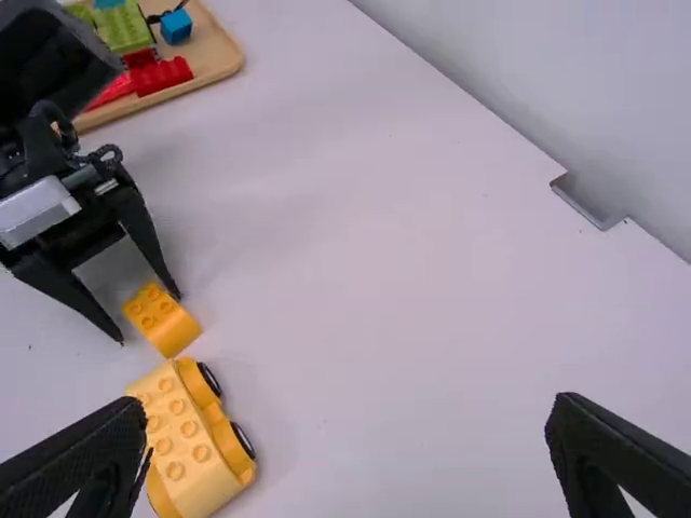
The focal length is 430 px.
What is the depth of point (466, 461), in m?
0.267
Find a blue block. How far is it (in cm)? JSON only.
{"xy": [176, 24], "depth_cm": 50.2}
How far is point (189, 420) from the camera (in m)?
0.246
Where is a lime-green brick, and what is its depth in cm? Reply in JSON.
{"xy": [123, 29], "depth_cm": 50.6}
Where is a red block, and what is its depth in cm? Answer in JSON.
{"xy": [159, 76], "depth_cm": 45.9}
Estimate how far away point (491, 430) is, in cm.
27.7
